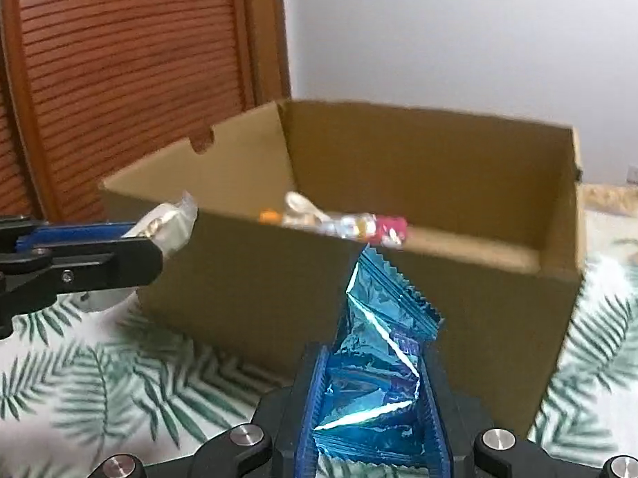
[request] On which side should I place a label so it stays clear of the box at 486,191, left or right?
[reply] Left.
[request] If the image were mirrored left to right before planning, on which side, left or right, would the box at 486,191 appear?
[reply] Left.
